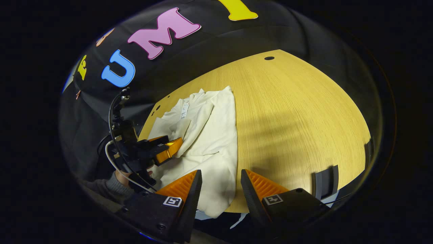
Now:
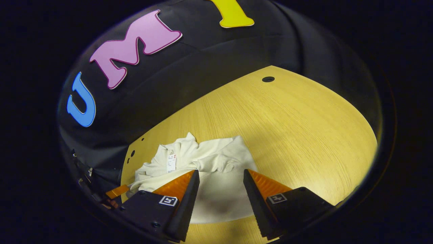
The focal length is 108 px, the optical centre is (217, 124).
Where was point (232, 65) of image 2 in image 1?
[242, 47]
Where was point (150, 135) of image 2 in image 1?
[175, 94]
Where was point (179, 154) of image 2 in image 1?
[192, 101]
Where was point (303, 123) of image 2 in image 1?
[275, 86]
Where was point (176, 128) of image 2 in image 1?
[195, 88]
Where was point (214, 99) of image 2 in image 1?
[225, 70]
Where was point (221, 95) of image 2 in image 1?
[230, 67]
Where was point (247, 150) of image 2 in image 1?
[229, 95]
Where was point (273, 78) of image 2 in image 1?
[273, 58]
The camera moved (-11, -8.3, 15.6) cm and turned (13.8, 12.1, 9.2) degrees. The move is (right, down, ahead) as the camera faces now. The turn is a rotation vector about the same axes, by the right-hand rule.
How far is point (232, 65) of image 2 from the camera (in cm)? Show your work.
Match in image 1: (242, 47)
Lens distortion: too large to triangulate
Depth ~ 43.2 cm
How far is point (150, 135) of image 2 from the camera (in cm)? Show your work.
Match in image 1: (175, 94)
Lens distortion: too large to triangulate
Depth ~ 51.5 cm
